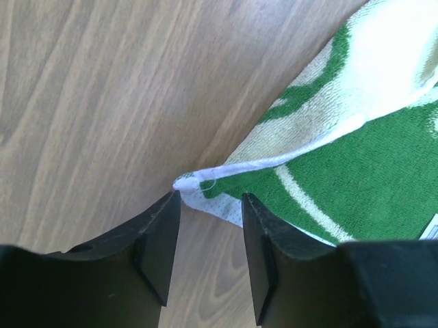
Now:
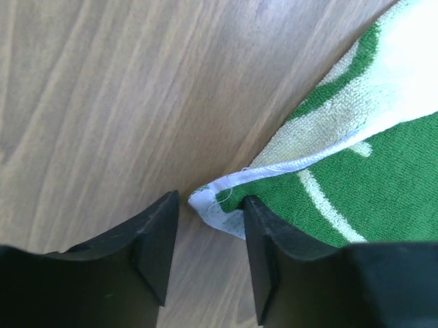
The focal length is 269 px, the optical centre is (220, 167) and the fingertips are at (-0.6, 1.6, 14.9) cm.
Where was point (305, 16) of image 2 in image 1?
[274, 14]
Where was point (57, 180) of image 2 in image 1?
[51, 161]
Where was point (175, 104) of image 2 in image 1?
[157, 93]
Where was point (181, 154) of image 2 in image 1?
[162, 139]
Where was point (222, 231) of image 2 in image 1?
[201, 211]
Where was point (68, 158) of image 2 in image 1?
[61, 141]
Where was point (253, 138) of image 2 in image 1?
[228, 124]
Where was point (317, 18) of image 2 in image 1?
[284, 16]
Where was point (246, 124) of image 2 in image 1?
[221, 111]
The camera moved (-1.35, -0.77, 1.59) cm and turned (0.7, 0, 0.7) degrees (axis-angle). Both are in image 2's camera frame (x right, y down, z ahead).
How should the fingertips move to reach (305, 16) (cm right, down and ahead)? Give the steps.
In image 1: (274, 14)
Lens distortion: small
With the camera's turn undone = (274, 14) rotated by (-0.7, 0, -0.7) degrees = (272, 18)
Disparity in x = 272 - 305 = -33 px
Pixels from centre = 272 - 220 = 52 px
Depth = (focal length · move right - pixels from centre · move ahead) / disparity = (269 · (-1.35) - 52 · 1.59) / (-33) = (-363.15 - 82.68) / (-33) = -445.83 / (-33) = 13.5 cm
Right of the camera = (x - centre x) · depth / focal length = (305 - 220) · 13.5 / 269 = 4.3 cm
Down from the camera = (y - centre y) · depth / focal length = (16 - 167) · 13.5 / 269 = -7.6 cm
From the fingertips = (right, down, depth) - fingertips = (4.3, -7.6, 13.5) - (-0.6, 1.6, 14.9) = (4.9, -9.2, -1.4) cm
Would the fingertips close on that exact spot? no
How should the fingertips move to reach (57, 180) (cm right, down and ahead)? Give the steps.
In image 1: (51, 161)
Lens distortion: small
With the camera's turn undone = (51, 161) rotated by (-0.7, 0, -0.7) degrees = (51, 166)
Disparity in y = 166 - 180 = -14 px
Pixels from centre = 166 - 167 = -1 px
Depth = (focal length · move down - pixels from centre · move ahead) / disparity = (269 · (-0.77) - (-1) · 1.59) / (-14) = (-207.13 - (-1.59)) / (-14) = -205.54 / (-14) = 14.7 cm
Right of the camera ≈ -9.1 cm
Down from the camera ≈ 0.7 cm
From the fingertips = (right, down, depth) - fingertips = (-9.1, 0.7, 14.7) - (-0.6, 1.6, 14.9) = (-8.5, -0.9, -0.2) cm
Would the fingertips close on that exact spot? no
